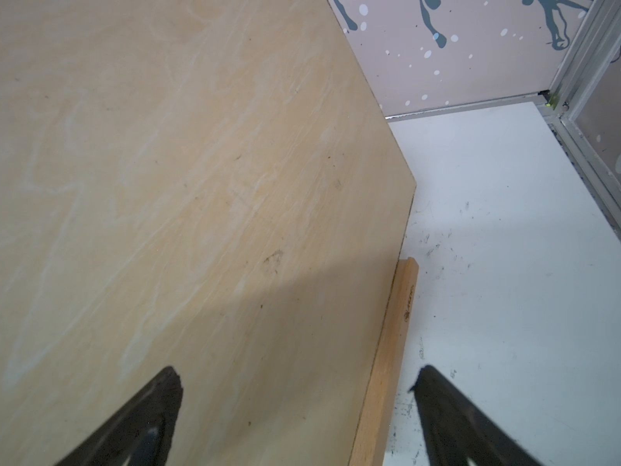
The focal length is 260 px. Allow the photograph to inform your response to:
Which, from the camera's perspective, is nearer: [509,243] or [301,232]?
[301,232]

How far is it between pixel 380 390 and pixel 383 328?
0.050 metres

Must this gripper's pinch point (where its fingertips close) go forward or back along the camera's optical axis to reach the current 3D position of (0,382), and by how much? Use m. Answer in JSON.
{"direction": "back", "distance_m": 0.018}

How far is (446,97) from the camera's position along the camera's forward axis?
19.35 inches

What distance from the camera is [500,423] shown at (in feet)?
0.808

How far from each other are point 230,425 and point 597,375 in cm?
32.4

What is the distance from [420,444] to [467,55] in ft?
1.681

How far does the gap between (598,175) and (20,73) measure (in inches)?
24.11

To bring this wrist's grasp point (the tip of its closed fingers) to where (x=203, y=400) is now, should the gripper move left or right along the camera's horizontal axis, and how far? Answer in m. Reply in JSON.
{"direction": "left", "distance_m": 0.048}

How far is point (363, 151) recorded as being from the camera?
244mm

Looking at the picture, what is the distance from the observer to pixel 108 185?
0.329ft

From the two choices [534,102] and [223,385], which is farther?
[534,102]

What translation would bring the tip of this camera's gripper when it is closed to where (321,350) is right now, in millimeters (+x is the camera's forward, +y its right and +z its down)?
(96, 12, 30)

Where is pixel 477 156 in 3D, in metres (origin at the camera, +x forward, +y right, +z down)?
(0.405, 0.250, -0.108)

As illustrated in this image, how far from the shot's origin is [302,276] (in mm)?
180

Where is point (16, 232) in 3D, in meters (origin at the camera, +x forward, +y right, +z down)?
(0.081, -0.097, 0.000)

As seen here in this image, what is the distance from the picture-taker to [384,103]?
0.509m

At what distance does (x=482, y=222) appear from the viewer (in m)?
0.348

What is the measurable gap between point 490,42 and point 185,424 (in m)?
0.578

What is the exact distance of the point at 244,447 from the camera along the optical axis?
5.54 inches

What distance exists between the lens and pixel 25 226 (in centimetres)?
8.3

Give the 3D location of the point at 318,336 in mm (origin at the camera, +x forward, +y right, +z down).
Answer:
(190, 5, 69)

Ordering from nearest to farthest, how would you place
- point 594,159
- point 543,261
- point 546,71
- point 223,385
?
1. point 223,385
2. point 543,261
3. point 594,159
4. point 546,71

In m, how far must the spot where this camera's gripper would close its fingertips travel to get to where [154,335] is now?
0.066

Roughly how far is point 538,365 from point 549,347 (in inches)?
0.83

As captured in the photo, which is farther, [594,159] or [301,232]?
[594,159]

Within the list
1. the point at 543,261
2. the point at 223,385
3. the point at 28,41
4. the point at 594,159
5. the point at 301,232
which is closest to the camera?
the point at 28,41
